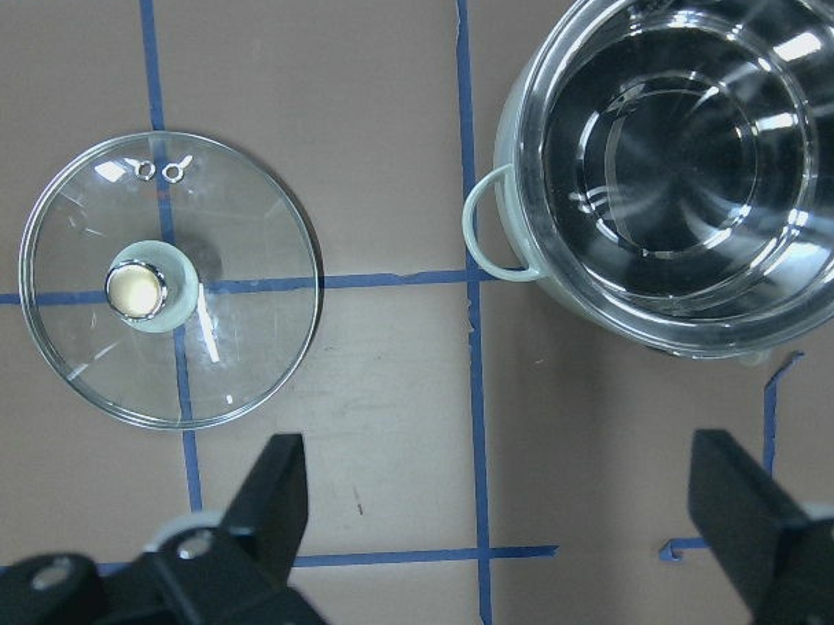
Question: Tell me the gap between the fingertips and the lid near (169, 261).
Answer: It measures 38.0 centimetres.

